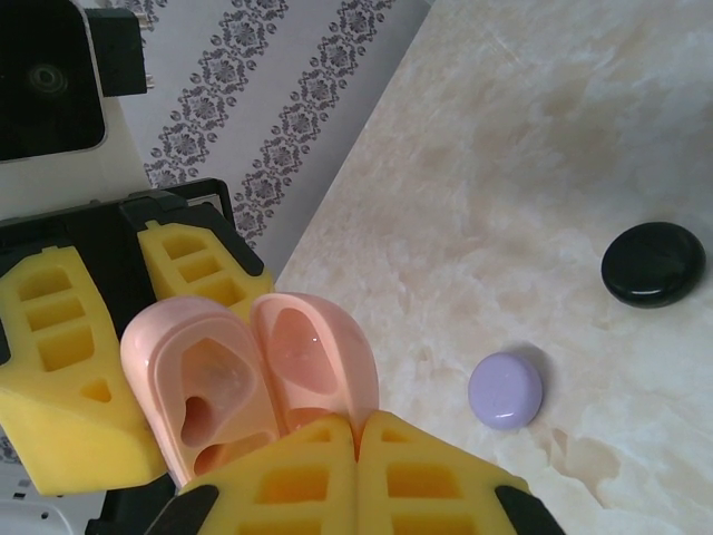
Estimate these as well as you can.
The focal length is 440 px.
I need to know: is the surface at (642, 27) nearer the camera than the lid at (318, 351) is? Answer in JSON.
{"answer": false}
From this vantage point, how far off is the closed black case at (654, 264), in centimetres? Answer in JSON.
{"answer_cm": 22.9}
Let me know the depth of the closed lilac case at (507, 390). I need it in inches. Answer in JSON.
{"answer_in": 10.6}
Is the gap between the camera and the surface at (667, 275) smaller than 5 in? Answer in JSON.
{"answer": false}
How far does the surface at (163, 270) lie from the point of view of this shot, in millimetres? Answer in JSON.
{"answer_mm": 116}
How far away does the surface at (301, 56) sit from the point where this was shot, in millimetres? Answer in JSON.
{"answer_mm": 664}
